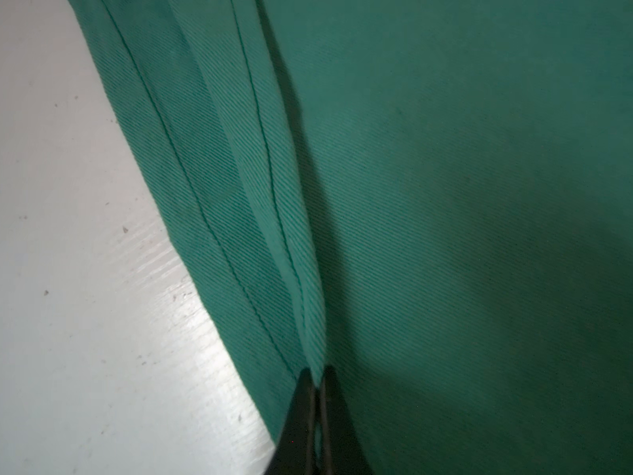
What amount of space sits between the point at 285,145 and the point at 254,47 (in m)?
0.046

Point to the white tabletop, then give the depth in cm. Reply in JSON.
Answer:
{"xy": [29, 247], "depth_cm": 12.2}

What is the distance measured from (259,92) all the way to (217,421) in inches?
5.03

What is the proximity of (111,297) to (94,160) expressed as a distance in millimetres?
64

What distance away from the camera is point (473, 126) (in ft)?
0.368

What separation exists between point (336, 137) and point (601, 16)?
0.130m

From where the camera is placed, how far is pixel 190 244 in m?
0.110

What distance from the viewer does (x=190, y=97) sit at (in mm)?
117

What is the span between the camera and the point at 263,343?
10.3cm

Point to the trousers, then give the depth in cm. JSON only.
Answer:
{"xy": [461, 205], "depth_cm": 10.7}

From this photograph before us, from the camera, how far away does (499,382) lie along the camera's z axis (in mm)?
98

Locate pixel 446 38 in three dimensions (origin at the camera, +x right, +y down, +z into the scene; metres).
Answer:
(0.058, -0.083, 0.117)

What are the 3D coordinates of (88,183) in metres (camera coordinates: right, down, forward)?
(-0.111, -0.025, 0.127)

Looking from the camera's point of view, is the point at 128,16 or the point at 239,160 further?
the point at 128,16

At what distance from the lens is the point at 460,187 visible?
0.109m

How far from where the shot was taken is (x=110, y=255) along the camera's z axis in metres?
0.122

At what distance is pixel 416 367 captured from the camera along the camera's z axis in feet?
0.327
